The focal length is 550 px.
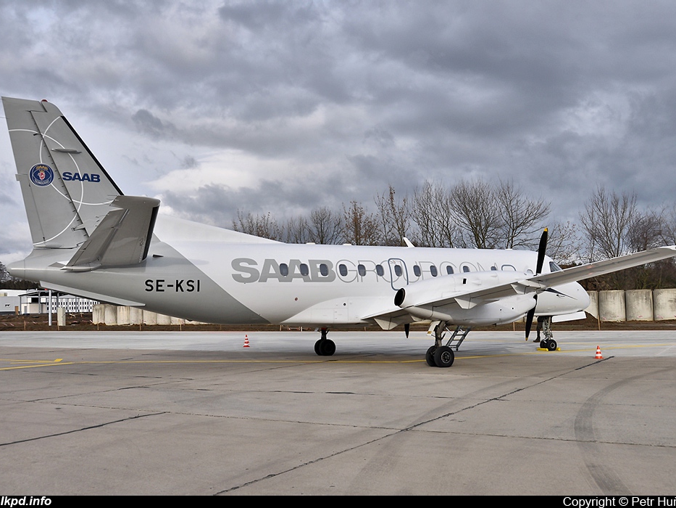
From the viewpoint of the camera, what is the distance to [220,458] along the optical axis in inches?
220

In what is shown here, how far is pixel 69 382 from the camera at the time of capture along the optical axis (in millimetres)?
11731

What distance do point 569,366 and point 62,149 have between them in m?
13.5

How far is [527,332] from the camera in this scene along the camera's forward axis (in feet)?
49.5

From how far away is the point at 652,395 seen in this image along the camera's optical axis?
31.2 feet

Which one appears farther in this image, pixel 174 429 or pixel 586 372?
pixel 586 372

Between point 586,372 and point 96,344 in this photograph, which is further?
point 96,344

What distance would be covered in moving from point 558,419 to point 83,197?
435 inches

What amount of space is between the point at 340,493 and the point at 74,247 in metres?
10.7

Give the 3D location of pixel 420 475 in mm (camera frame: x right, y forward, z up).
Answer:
(743, 4954, -1991)

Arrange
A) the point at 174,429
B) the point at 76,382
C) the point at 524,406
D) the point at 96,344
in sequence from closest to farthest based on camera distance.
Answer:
the point at 174,429 → the point at 524,406 → the point at 76,382 → the point at 96,344

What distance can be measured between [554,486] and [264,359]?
12853 millimetres

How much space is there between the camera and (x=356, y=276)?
1595cm

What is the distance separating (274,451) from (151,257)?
888cm

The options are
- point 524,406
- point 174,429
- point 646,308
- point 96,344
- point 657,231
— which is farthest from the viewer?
point 657,231

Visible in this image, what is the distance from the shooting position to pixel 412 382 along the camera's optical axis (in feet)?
37.6

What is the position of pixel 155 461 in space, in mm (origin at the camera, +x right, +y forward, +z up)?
(-1806, 5445, -2054)

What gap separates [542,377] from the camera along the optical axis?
1196cm

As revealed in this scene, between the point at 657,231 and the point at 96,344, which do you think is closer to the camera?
the point at 96,344

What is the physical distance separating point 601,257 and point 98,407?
151 ft

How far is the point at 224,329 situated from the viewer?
40639 millimetres

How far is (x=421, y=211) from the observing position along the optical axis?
44.3 metres

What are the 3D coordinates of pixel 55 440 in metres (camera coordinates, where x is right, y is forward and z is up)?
(-3.26, 6.36, -2.16)
